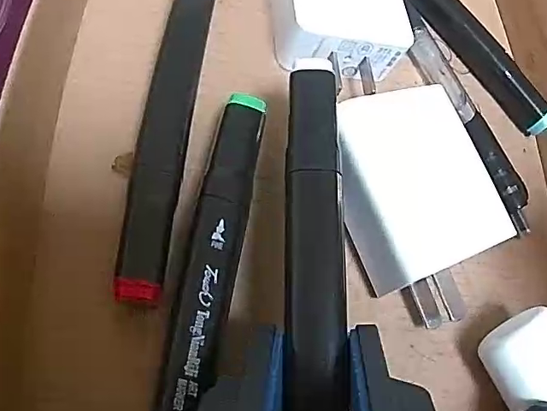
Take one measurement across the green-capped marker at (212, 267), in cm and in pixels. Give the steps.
Physical size ≈ 1.4 cm
Edges: (186, 262), (238, 272)
Size in pixels = √((238 − 186)² + (272 − 262)²) = 53 px
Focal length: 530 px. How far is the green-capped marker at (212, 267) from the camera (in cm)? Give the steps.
Distance from the camera = focal length × physical size ÷ size in pixels = 530 × 1.4 ÷ 53 = 14.0 cm
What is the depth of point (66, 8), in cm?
14.5
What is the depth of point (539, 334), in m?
0.145
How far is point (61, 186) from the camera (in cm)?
14.2
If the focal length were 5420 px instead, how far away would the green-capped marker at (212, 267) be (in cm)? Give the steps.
Distance from the camera = focal length × physical size ÷ size in pixels = 5420 × 1.4 ÷ 53 = 143.2 cm
